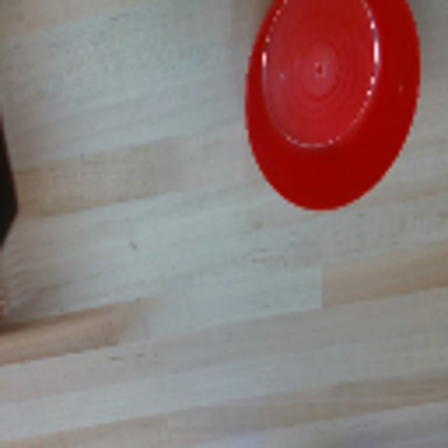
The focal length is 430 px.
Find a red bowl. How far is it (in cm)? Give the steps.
Location: (334, 89)
Endpoints: (246, 105), (414, 105)
Apparent size = 414 − 246 = 168 px
True size ≈ 12.2 cm
Distance = focal length × true size ÷ apparent size = 430 × 12.2 ÷ 168 = 31.2 cm
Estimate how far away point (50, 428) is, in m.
0.451
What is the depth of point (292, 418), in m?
0.452
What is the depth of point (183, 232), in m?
0.374
